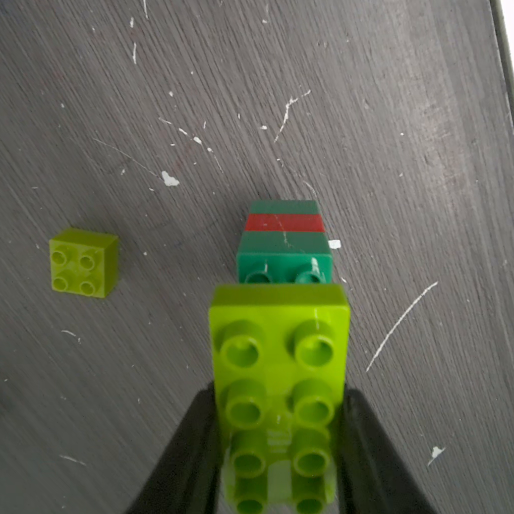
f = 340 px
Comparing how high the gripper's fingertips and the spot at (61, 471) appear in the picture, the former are higher.
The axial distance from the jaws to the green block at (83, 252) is 0.104 m.
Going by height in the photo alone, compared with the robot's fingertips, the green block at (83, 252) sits higher.
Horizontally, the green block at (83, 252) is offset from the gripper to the left.
